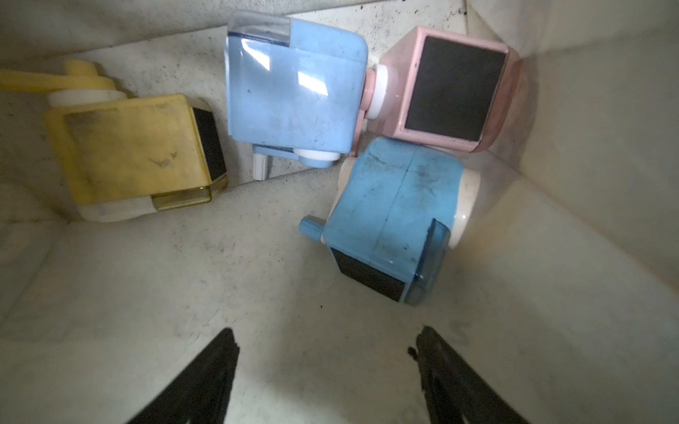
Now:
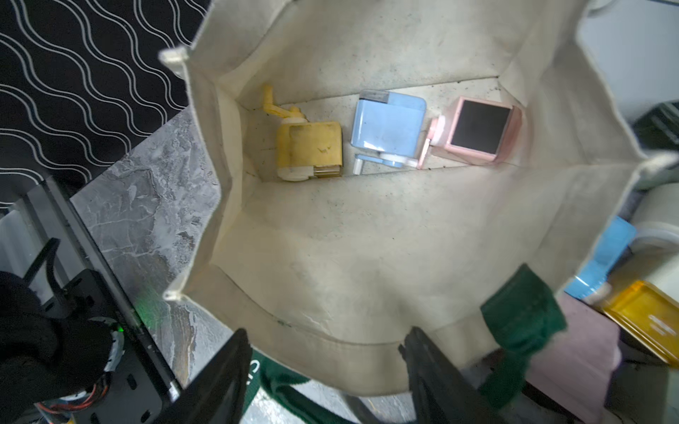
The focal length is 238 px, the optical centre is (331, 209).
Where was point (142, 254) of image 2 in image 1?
out of view
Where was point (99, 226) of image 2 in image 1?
out of view
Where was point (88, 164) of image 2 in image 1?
out of view
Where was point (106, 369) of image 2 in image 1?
out of view
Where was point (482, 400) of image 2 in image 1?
on the gripper
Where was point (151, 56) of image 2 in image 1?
out of view
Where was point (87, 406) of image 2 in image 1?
out of view
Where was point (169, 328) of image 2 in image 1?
out of view
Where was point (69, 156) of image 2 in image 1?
out of view
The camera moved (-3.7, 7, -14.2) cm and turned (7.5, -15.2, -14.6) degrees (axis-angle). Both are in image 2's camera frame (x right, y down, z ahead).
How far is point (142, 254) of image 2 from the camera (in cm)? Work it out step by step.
In image 1: out of view, so can't triangulate
Depth by eye ≈ 30.8 cm
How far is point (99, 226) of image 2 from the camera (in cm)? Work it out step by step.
In image 1: out of view, so can't triangulate
Depth by eye ≈ 33.2 cm
